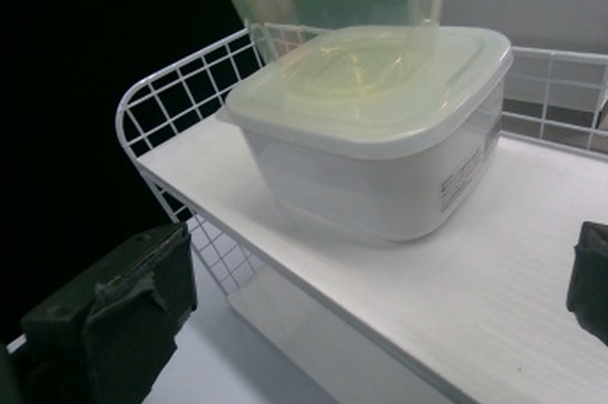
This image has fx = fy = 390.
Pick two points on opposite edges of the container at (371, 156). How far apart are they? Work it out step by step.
Real span ≈ 12.5 cm
Opposite edges: (259, 170), (498, 116)
Span in the image = √((498 - 259)² + (170 - 116)²) = 245 px
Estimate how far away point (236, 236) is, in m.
0.222
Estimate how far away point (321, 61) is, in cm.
19.3
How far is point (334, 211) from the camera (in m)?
0.193
